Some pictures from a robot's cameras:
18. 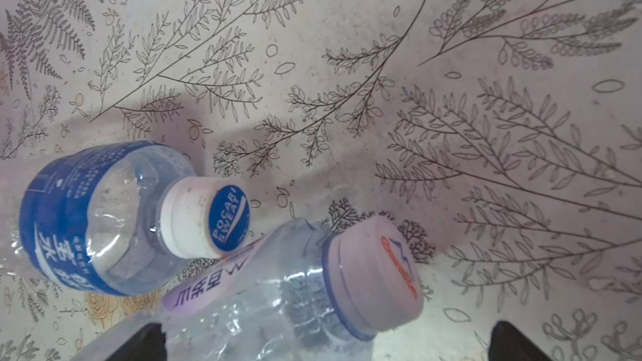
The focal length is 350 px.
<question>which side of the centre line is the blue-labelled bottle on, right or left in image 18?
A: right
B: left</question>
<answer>B: left</answer>
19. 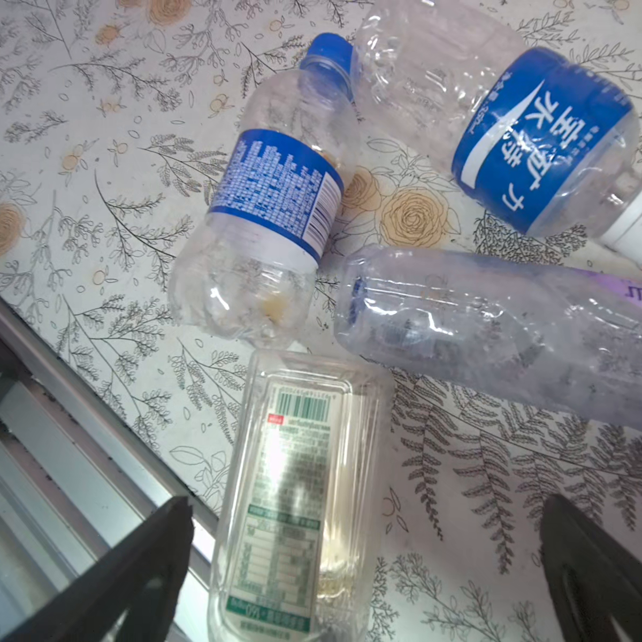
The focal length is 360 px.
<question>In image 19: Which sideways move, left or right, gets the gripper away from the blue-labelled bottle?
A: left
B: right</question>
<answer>A: left</answer>
